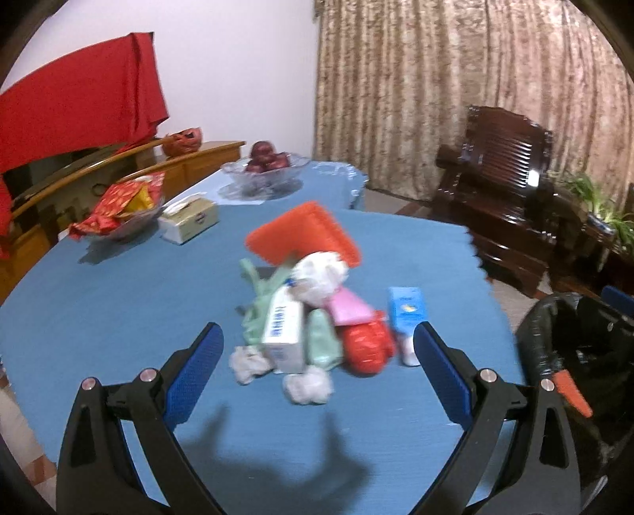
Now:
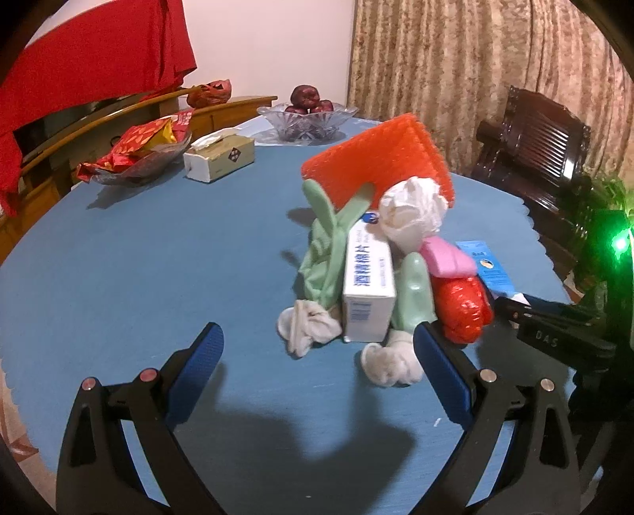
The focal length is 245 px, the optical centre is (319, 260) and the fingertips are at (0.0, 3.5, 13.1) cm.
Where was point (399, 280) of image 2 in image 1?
[308, 329]
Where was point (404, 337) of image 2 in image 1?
[311, 369]
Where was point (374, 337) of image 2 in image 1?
[293, 370]
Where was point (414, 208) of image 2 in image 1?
[311, 279]
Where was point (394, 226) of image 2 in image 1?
[302, 291]
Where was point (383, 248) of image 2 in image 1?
[296, 307]
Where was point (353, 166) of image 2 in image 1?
[278, 242]
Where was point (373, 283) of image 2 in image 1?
[283, 334]
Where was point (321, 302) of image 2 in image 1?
[256, 347]
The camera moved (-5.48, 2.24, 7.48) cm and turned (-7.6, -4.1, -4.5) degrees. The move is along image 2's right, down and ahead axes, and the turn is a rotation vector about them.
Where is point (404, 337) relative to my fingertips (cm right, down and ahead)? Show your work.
In image 1: (311, 369)
Lens distortion: too large to triangulate
Depth by eye ~ 15.2 cm
Right of the camera ~ 5.7 cm
Down from the camera ~ 5.2 cm
Offset = (right, down, depth) - fingertips = (5.7, 5.2, 15.2) - (0.0, 3.5, 13.1) = (5.7, 1.7, 2.1) cm
Between the fingers? no
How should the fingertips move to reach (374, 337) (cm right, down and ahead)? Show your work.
In image 1: (293, 370)
Lens distortion: too large to triangulate
Depth by eye ~ 17.2 cm
Right of the camera ~ 4.1 cm
Down from the camera ~ 5.7 cm
Offset = (right, down, depth) - fingertips = (4.1, 5.7, 17.2) - (0.0, 3.5, 13.1) = (4.1, 2.2, 4.1) cm
Between the fingers? no
